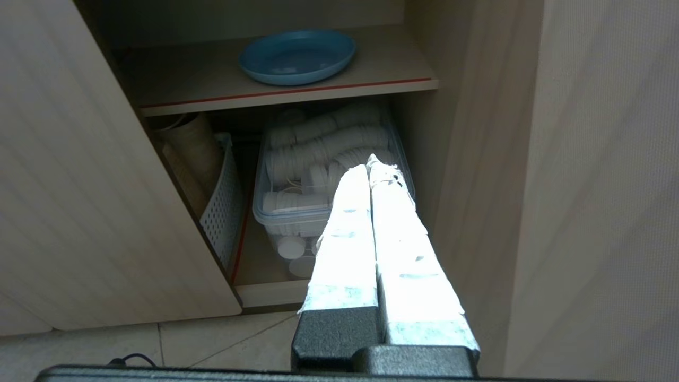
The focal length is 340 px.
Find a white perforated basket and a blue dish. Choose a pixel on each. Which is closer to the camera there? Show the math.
White perforated basket: pixel (220, 219), depth ≈ 73.3 cm
Blue dish: pixel (295, 57), depth ≈ 60.9 cm
Comparison: 60.9 < 73.3
Closer: blue dish
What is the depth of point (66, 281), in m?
0.611
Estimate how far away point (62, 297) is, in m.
0.648
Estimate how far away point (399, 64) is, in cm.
56.0
